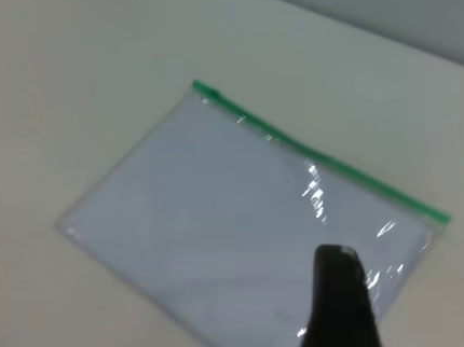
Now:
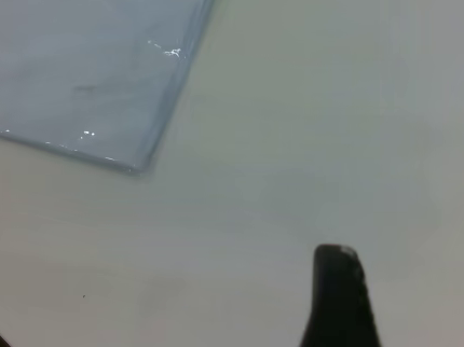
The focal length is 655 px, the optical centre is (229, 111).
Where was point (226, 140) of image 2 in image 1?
out of view
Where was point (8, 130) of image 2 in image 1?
[207, 342]
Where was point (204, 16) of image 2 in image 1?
[405, 278]
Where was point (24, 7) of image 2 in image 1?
[248, 222]
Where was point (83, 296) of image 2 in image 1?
out of view
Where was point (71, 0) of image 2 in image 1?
[289, 226]
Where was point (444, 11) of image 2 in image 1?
out of view
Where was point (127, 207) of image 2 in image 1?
out of view
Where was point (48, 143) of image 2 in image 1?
out of view
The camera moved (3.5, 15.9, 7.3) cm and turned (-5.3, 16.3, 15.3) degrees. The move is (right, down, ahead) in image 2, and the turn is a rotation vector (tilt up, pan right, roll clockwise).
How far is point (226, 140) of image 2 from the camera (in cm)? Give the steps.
Match in image 1: out of view, so can't triangulate
Estimated depth ≈ 52.6 cm
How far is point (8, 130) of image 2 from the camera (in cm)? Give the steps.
Match in image 1: (207, 342)
Lens distortion: small
Without the rotation = (207, 342) rotated by (5.3, -16.3, -15.3) degrees = (75, 306)
Shift in y = 306 - 130 = 176 px
Pixels from centre = 306 - 111 = 195 px
Depth = (focal length × move down - pixels from centre × move ahead) / shift = (655 × 15.9 - 195 × 7.3) / 176 = (10414.5 - 1423.5) / 176 = 8991 / 176 = 51.1 cm
